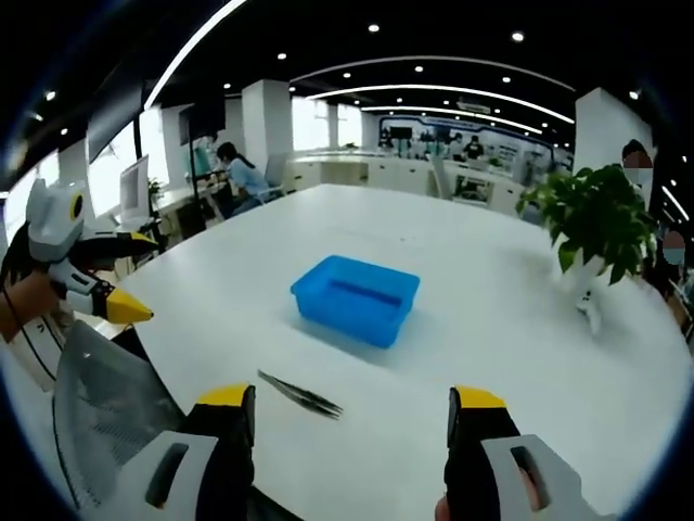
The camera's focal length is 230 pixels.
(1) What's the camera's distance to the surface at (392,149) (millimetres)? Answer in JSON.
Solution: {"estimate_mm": 4828}
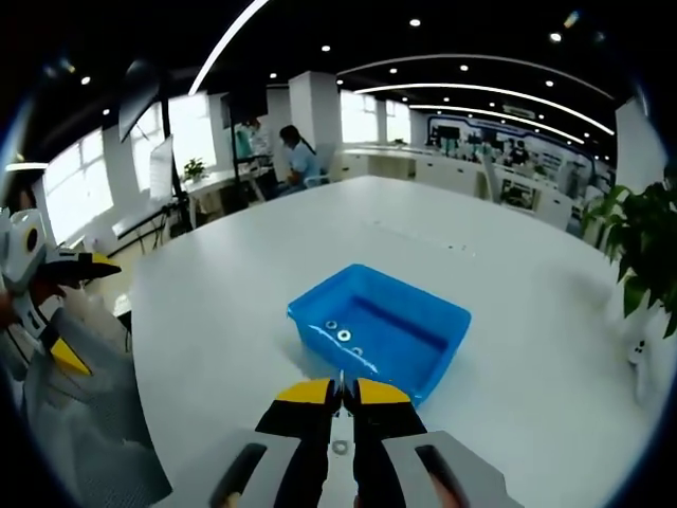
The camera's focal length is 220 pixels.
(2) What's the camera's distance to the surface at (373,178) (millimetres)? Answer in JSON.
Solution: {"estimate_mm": 1093}
